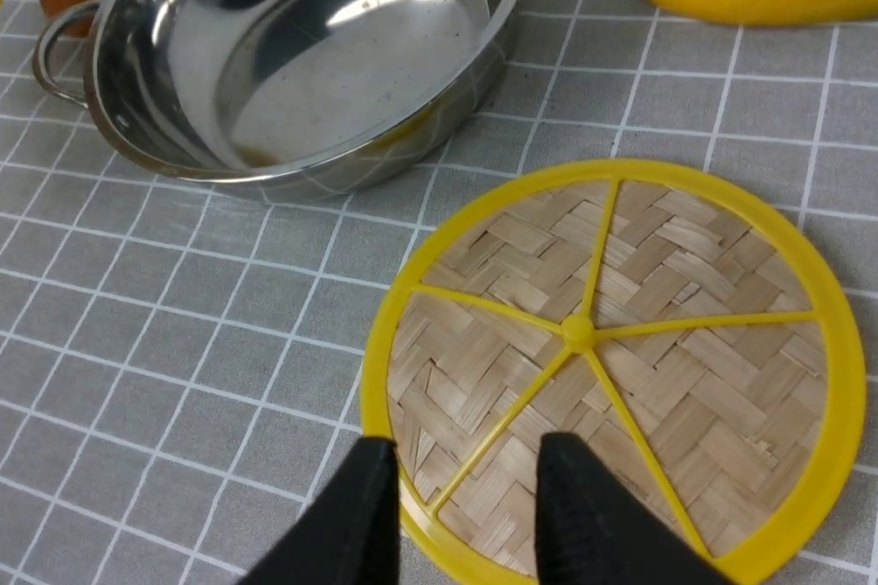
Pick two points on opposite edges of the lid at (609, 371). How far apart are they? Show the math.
Actual size: about 22.1 cm
Opposite edges: (363, 373), (862, 370)
Size in the image = sqrt((862 - 363)^2 + (373 - 370)^2) = 499 px
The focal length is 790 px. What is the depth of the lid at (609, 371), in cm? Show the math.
Distance from the camera = focal length * actual size / size in the image = 790 * 22.1 / 499 = 35.0 cm
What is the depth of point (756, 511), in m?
0.309
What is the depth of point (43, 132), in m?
0.607
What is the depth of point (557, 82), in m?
0.468
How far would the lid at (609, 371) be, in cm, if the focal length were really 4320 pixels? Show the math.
Distance from the camera = focal length * actual size / size in the image = 4320 * 22.1 / 499 = 191.3 cm
